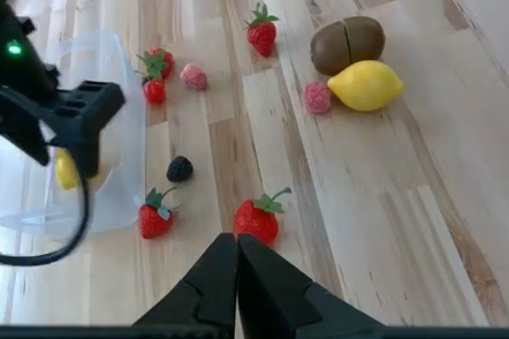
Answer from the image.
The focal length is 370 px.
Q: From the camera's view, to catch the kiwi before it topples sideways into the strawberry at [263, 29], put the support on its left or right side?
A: left
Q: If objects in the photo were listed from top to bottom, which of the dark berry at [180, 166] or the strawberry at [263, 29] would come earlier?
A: the strawberry
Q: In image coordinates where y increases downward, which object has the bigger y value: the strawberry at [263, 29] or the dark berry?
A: the dark berry
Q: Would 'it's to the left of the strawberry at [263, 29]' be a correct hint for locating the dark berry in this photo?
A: yes
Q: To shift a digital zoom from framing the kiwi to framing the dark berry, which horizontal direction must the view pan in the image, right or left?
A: left
